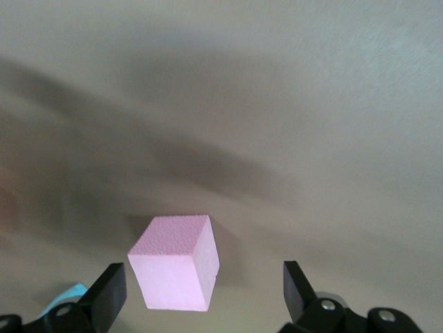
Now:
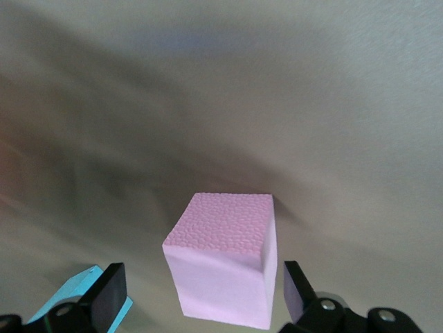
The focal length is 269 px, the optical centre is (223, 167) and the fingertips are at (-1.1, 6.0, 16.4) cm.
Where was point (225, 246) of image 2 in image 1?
[170, 252]
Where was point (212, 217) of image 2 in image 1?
[164, 233]
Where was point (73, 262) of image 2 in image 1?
[58, 282]
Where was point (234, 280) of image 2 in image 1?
[178, 276]
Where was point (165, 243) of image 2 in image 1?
[130, 253]
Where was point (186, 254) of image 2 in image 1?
[144, 260]
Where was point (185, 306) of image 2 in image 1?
[148, 301]
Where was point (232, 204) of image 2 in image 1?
[179, 223]
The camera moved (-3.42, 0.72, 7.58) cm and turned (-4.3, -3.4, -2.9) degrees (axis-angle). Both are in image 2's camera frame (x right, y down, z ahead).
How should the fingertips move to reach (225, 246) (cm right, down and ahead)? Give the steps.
Match in image 1: (170, 252)
Lens distortion: small
With the camera's turn undone = (170, 252) rotated by (4.3, 3.4, 2.9) degrees = (184, 227)
Disparity in x = 184 - 225 = -41 px
Pixels from centre = 184 - 223 = -39 px
Depth = (focal length * move right - pixels from centre * move ahead) / disparity = (269 * (-3.42) - (-39) * 7.58) / (-41) = (-919.98 - (-295.62)) / (-41) = -624.36 / (-41) = 15.2 cm
Right of the camera = (x - centre x) * depth / focal length = (225 - 223) * 15.2 / 269 = 0.1 cm
Down from the camera = (y - centre y) * depth / focal length = (246 - 167) * 15.2 / 269 = 4.5 cm
Offset = (right, down, depth) - fingertips = (0.1, 4.5, 15.2) - (-1.1, 6.0, 16.4) = (1.2, -1.5, -1.2) cm
Is that point where the fingertips would close? maybe
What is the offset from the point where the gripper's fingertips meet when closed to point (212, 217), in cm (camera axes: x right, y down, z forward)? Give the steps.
Match in image 1: (164, 233)
Lens distortion: small
With the camera's turn undone = (164, 233) rotated by (4.3, 3.4, 2.9) degrees = (179, 209)
Disparity in x = 179 - 212 = -33 px
Pixels from centre = 179 - 223 = -44 px
Depth = (focal length * move right - pixels from centre * move ahead) / disparity = (269 * (-3.42) - (-44) * 7.58) / (-33) = (-919.98 - (-333.52)) / (-33) = -586.46 / (-33) = 17.8 cm
Right of the camera = (x - centre x) * depth / focal length = (212 - 223) * 17.8 / 269 = -0.7 cm
Down from the camera = (y - centre y) * depth / focal length = (217 - 167) * 17.8 / 269 = 3.3 cm
Offset = (right, down, depth) - fingertips = (-0.7, 3.3, 17.8) - (-1.1, 6.0, 16.4) = (0.4, -2.7, 1.4) cm
Is that point where the fingertips would close? no
